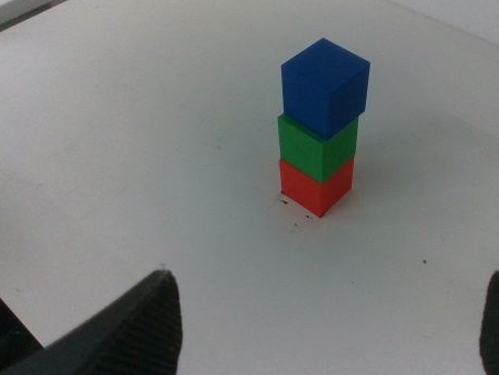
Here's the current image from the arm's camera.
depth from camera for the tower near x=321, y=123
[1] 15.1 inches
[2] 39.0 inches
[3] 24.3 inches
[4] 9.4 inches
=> [1]
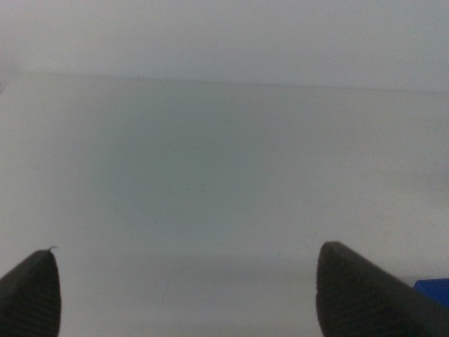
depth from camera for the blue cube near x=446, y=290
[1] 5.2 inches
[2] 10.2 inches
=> [2]
